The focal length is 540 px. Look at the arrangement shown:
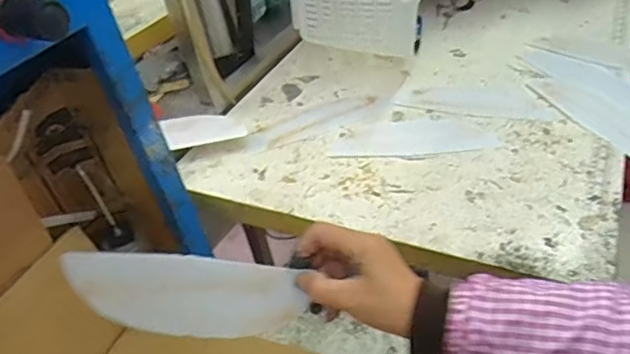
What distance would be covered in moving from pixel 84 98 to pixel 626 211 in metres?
1.422

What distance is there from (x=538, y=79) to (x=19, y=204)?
2.188 feet

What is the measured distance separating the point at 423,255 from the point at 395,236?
0.036m

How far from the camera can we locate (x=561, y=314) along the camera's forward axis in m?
0.373

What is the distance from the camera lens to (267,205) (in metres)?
0.641

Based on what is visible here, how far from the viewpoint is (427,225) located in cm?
58.0

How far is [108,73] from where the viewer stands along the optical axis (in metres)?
0.481

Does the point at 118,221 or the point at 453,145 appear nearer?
the point at 118,221

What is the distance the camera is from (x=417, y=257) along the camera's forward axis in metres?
0.567

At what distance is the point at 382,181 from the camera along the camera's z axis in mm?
647

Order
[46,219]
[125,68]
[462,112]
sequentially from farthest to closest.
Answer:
[462,112] → [46,219] → [125,68]

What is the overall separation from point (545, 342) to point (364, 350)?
223 mm

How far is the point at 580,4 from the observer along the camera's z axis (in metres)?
0.959

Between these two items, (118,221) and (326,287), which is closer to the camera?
(326,287)

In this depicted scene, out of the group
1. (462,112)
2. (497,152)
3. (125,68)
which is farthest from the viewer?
(462,112)

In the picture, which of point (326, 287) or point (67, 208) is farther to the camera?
point (67, 208)

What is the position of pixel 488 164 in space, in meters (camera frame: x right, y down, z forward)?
(0.214, -0.016, 0.637)

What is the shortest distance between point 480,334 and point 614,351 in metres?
0.094

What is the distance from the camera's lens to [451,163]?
651 millimetres

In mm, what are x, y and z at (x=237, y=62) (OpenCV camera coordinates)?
(-123, -191, 924)

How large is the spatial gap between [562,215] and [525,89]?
266 mm

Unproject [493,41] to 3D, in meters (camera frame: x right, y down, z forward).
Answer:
(0.300, -0.227, 0.874)

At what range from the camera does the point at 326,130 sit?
741 millimetres
